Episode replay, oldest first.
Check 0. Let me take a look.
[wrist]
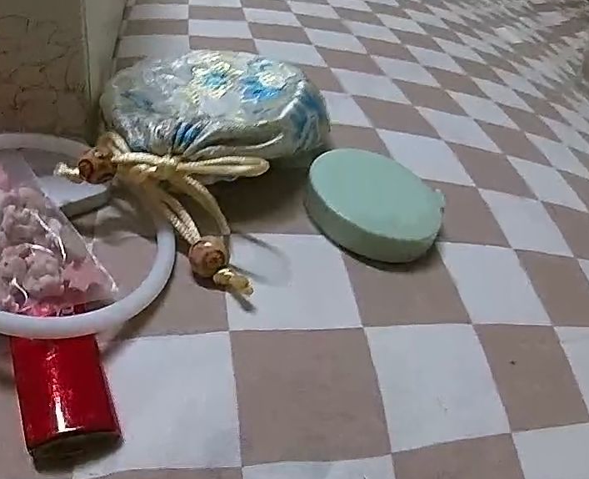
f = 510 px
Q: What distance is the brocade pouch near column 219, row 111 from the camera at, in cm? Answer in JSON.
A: {"estimate_cm": 17.4}
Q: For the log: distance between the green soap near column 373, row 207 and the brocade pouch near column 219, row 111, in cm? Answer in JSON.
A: {"estimate_cm": 6.0}
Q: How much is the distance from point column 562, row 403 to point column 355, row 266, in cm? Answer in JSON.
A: {"estimate_cm": 8.1}
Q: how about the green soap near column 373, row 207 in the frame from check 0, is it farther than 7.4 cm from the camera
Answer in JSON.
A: {"estimate": true}
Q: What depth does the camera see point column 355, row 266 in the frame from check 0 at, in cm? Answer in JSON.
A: {"estimate_cm": 16.6}
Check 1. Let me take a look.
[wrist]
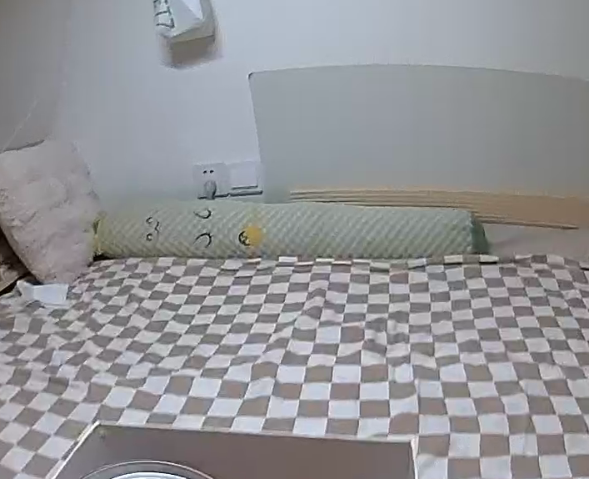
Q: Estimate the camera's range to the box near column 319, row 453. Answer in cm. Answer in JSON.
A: {"estimate_cm": 42.3}
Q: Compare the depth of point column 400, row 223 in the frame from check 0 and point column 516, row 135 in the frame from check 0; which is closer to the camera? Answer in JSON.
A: {"estimate": "point column 400, row 223 in the frame from check 0"}
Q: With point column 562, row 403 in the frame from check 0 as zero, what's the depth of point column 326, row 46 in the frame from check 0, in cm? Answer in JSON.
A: {"estimate_cm": 18.4}
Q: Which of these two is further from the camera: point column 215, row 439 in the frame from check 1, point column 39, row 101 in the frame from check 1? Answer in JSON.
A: {"estimate": "point column 39, row 101 in the frame from check 1"}
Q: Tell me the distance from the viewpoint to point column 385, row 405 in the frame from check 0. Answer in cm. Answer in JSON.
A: {"estimate_cm": 12.8}
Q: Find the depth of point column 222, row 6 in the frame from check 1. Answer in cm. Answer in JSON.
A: {"estimate_cm": 113.6}
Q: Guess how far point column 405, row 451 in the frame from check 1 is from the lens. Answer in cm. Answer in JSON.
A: {"estimate_cm": 40.8}
